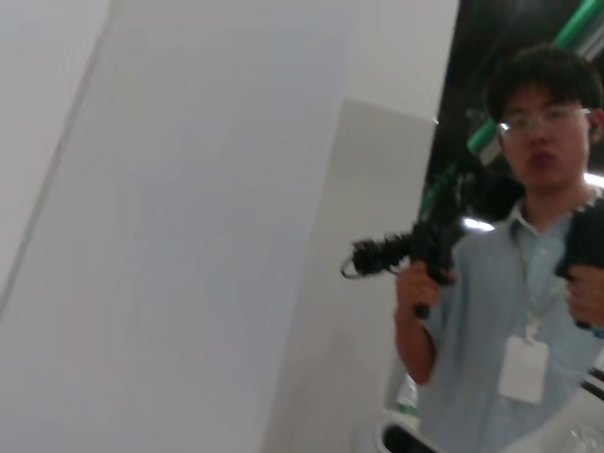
> The surface at [419, 124] vs the surface at [297, 77]: how much deeper into the scene is the first? No need to be exact.
1010 mm
> Does the surface at [471, 50] appear deeper in the image than the person located at [528, 284]?
Yes
> What's the range from the camera to the surface at [252, 316]? No need to be exact.
820 mm
> Give the depth of the surface at [281, 89] relative to the camera. No need to be exact.
894 mm
> Tell me the distance from the camera to the surface at [236, 89]. No need to be exact.
881 mm
